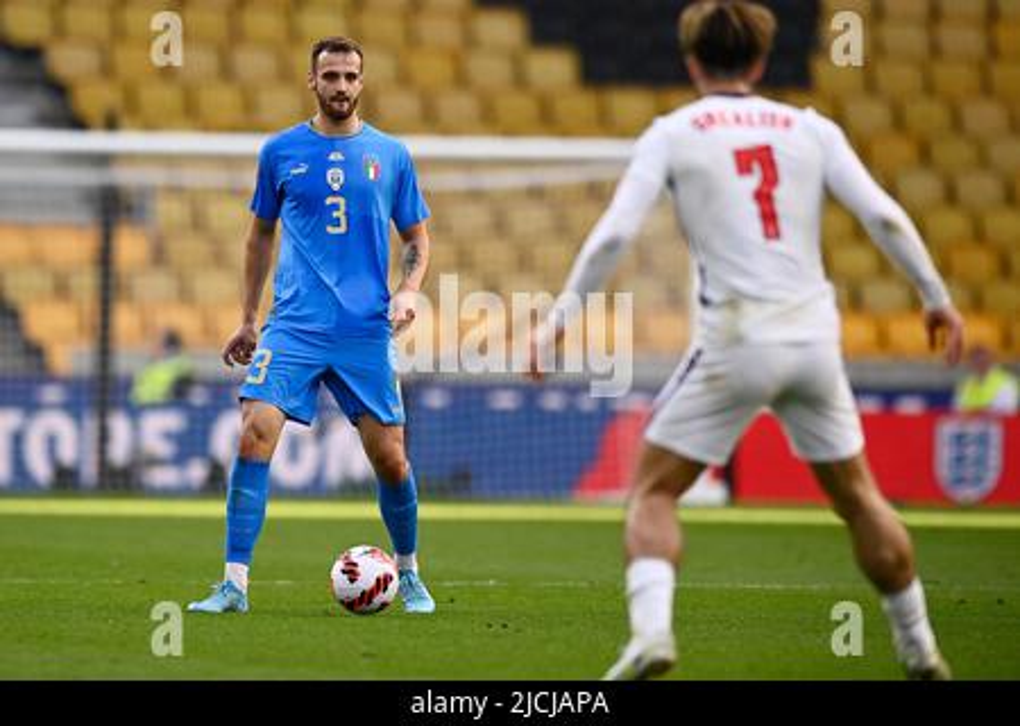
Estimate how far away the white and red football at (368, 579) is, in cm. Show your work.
Opposite edges: (364, 544), (364, 614)
Actual span ≈ 26.5 cm
Span in the image = 614 − 544 = 70 px
Focal length ≈ 2300 px
Depth = focal length × actual span / span in the image = 2300 × 26.5 / 70 = 870.7 cm
